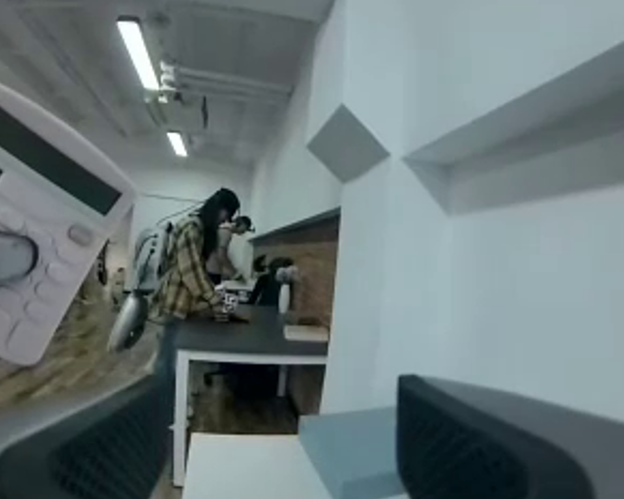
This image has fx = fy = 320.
- The spot at <320, 84> to the spot at <558, 341>, how far in centimeters? Use a full sentence.
- From the spot at <320, 84> to the spot at <558, 341> it is 105 centimeters.
- Estimate how far from the lens the spot at <185, 279> is. Measure in centimeters. Use a full sentence.
- The spot at <185, 279> appears at a camera distance of 184 centimeters.
- Which of the spot at <290, 180> or the spot at <558, 341> is the shorter distance from the camera? Use a full sentence.
- Measured from the camera, the closer of the spot at <290, 180> and the spot at <558, 341> is the spot at <558, 341>.
- camera to the spot at <172, 61> distance pls
Measure in centimeters. Use a full sentence.
- The spot at <172, 61> sits 257 centimeters from the camera.
